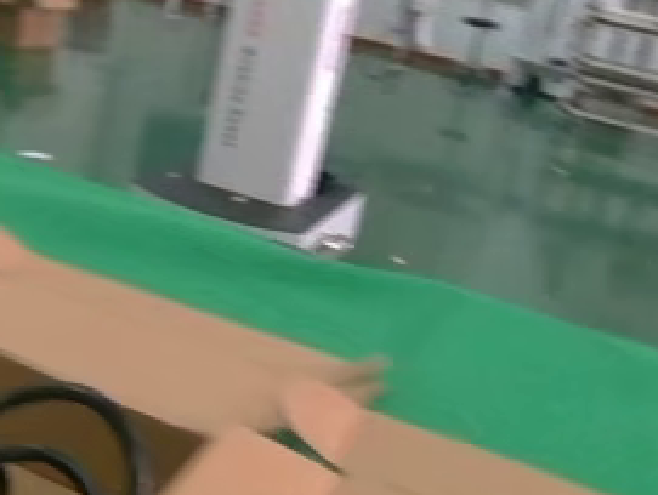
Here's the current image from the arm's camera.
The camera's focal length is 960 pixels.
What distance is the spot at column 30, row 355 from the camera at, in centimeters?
about 43 cm
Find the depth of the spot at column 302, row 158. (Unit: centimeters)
about 261 cm
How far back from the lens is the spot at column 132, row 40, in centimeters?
about 611 cm
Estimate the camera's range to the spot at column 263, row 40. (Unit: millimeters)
about 2502 mm
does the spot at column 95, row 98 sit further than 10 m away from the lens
nope
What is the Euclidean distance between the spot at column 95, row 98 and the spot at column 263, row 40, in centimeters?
about 227 cm
